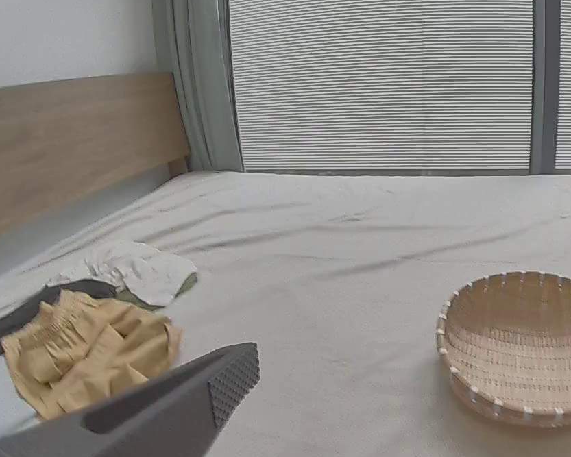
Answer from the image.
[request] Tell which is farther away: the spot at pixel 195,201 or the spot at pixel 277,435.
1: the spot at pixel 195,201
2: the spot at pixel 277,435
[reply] 1
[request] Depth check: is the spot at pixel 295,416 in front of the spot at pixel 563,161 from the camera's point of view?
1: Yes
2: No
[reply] 1
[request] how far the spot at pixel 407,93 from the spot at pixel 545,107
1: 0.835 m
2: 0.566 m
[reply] 2
